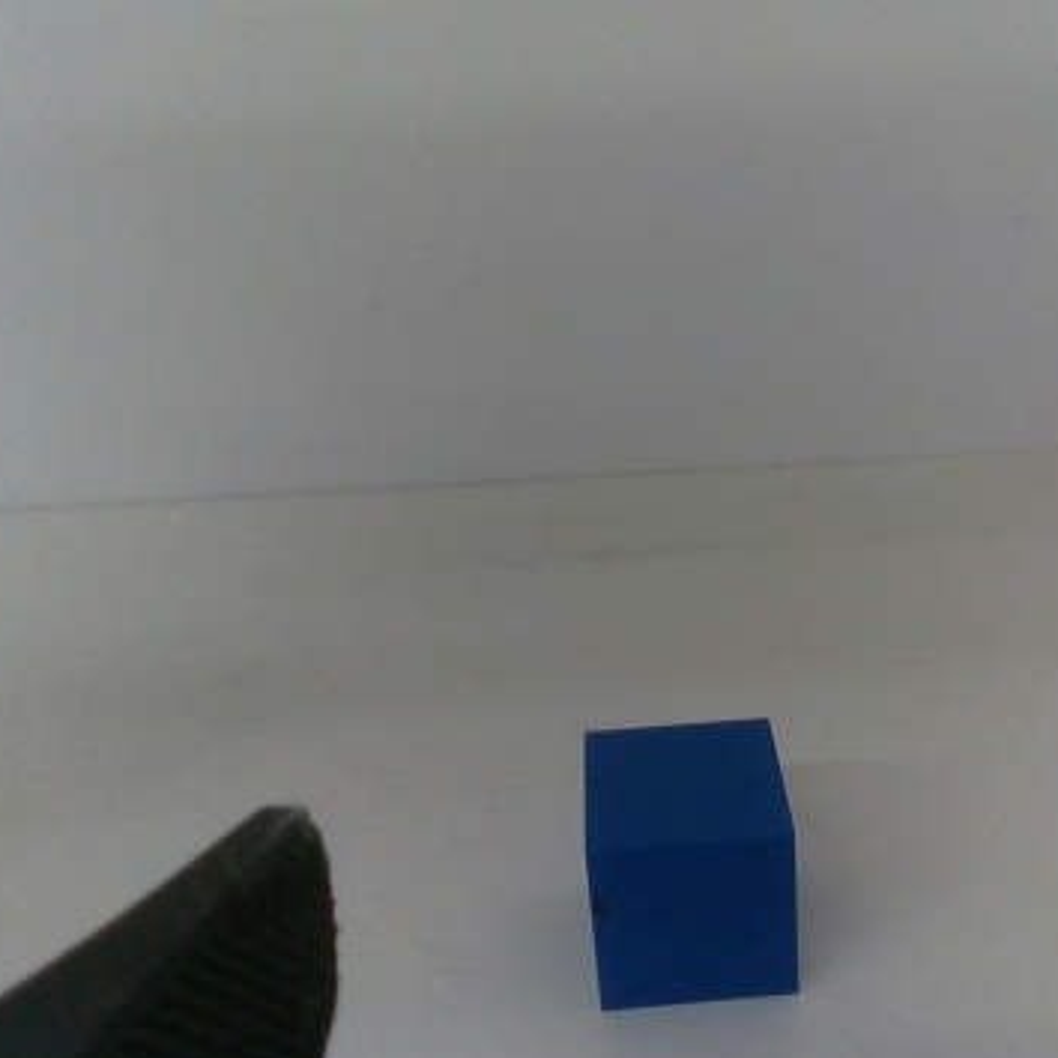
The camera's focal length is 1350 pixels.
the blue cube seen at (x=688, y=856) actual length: 69 millimeters.
